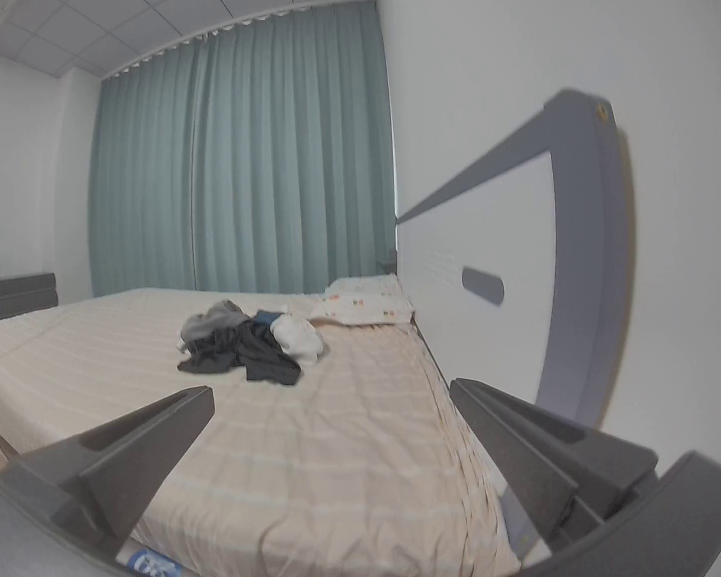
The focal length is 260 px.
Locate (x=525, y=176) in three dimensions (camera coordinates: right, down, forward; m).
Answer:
(0.182, -0.115, 0.242)

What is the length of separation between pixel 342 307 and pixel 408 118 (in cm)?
83.2

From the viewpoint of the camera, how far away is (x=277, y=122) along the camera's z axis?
1745 millimetres

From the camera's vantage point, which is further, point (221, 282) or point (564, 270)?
point (221, 282)

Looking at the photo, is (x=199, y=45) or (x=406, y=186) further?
(x=199, y=45)

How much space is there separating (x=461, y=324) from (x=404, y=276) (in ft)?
2.65

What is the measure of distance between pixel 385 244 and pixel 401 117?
0.96 meters

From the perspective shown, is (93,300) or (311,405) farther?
(93,300)

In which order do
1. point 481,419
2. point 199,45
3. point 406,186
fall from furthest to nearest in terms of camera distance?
point 199,45, point 406,186, point 481,419

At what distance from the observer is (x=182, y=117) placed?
5.645ft

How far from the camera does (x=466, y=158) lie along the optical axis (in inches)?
15.86

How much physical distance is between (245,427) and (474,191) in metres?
0.58

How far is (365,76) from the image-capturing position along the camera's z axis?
1.66m

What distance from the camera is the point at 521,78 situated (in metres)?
0.20

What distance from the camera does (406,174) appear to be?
1169 millimetres

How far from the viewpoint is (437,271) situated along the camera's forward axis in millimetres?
637

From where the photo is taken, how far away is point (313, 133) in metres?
1.77

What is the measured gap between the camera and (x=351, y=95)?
1706 mm

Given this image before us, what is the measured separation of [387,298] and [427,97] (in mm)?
735

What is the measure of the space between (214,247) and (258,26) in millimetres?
2140

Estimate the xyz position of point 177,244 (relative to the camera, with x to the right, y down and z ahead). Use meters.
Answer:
(-1.638, -0.368, 1.955)

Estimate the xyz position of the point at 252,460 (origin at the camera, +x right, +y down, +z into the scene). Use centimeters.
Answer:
(-16.4, 28.3, 35.9)

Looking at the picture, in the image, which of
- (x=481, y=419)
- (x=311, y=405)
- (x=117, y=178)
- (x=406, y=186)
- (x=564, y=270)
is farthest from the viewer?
(x=117, y=178)
